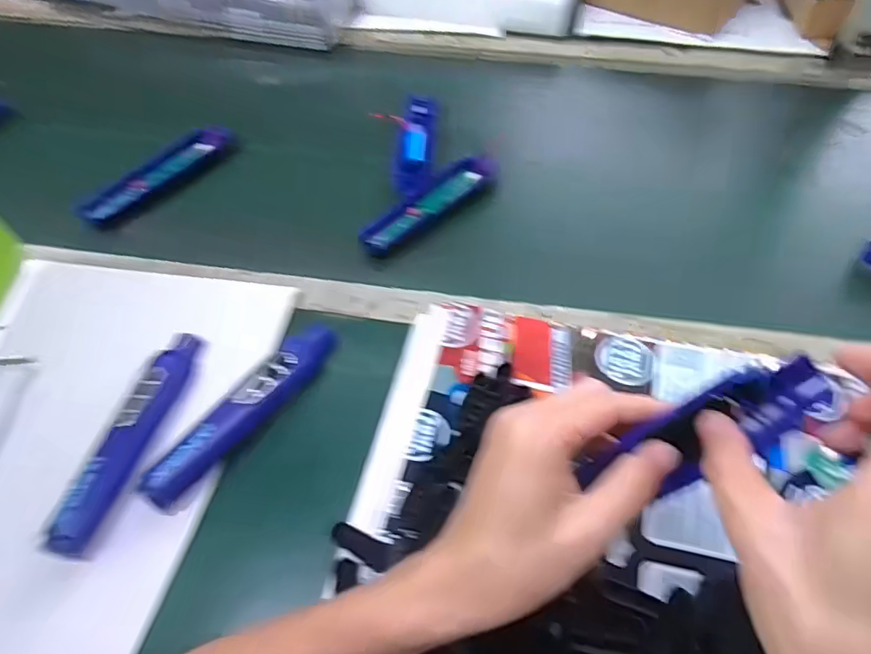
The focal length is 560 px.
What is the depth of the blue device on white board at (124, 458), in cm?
41.0
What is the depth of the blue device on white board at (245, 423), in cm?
42.6
